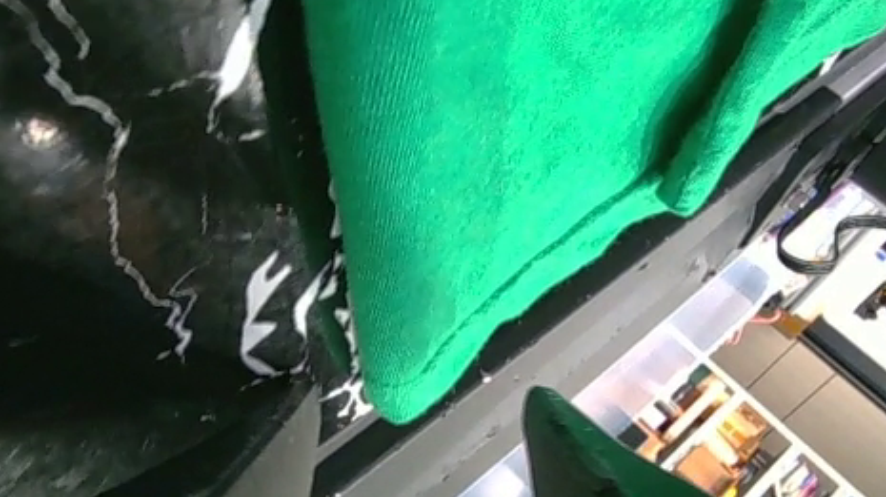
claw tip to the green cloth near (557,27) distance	0.075 m
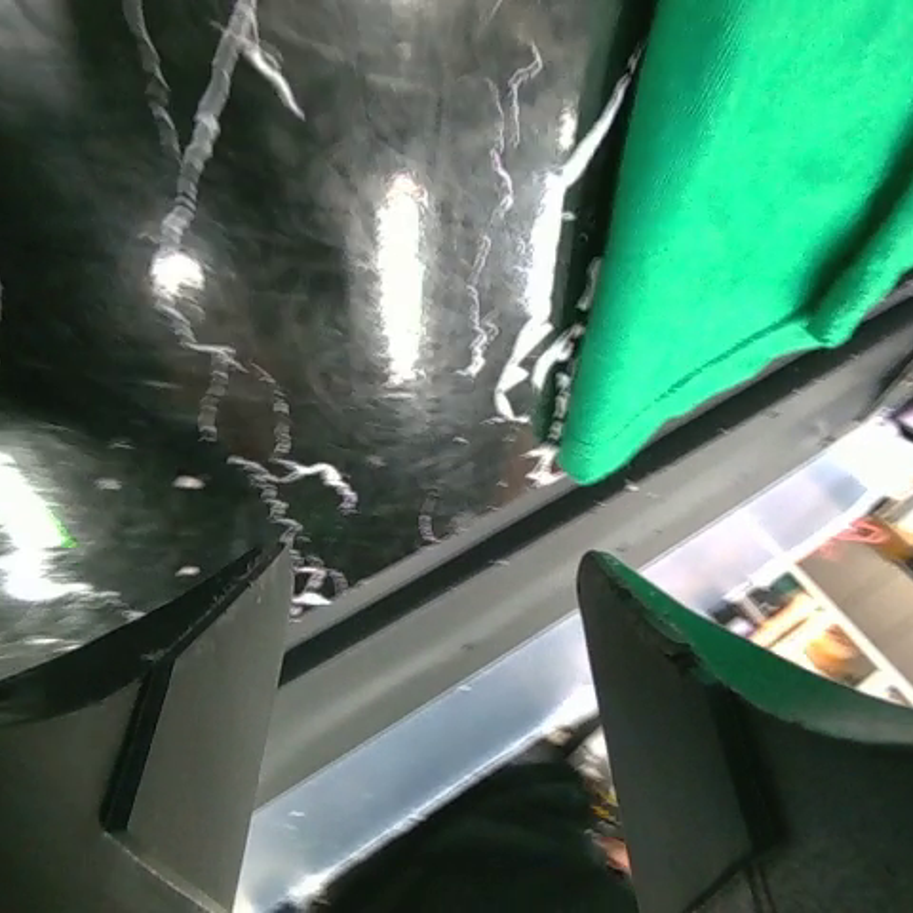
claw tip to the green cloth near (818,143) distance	0.124 m
